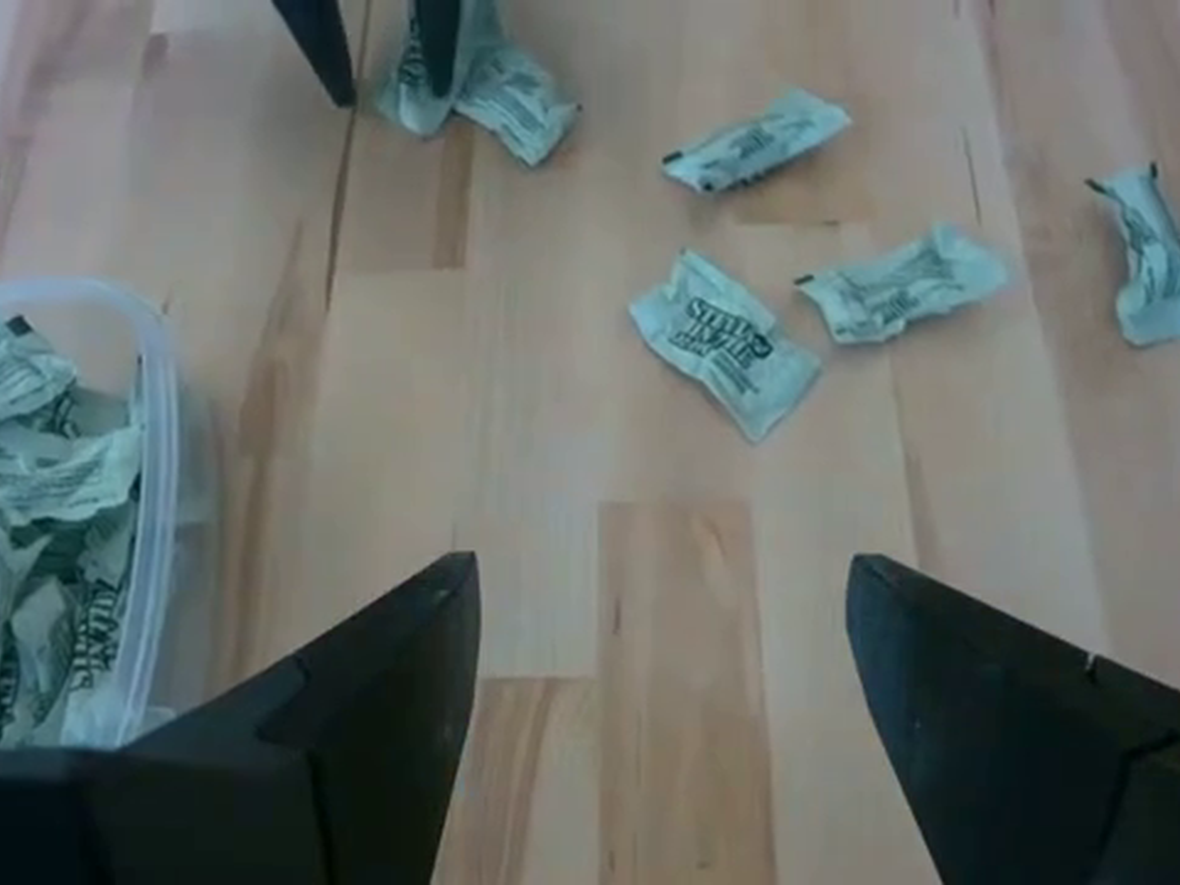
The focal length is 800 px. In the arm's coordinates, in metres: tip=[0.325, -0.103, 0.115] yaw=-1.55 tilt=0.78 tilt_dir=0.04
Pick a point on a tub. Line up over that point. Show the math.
Tub: at (1, 515)
Where the gripper would land: (641, 696)
Gap right in the image ≈ -0.155 m
Gap up in the image ≈ 0.037 m
Image right, in the arm's axes = (cos(yaw), sin(yaw)) = (cos(-1.55), sin(-1.55)) = (0.021, -1.000)
Image up, in the arm's axes = (-sin(yaw), cos(yaw)) = (1.000, 0.021)
Move = gap right × image right + gap up × image up = -0.155 × (0.021, -1.000) + 0.037 × (1.000, 0.021) = (0.034, 0.156) m
Goal = tip + move = (0.325, -0.103) + (0.034, 0.156) = (0.359, 0.053) m
Distance to move = √(0.034² + 0.156²) = 0.160 m
Already lined up (within 0.02 m)? 0.160 ≥ 0.02, so no
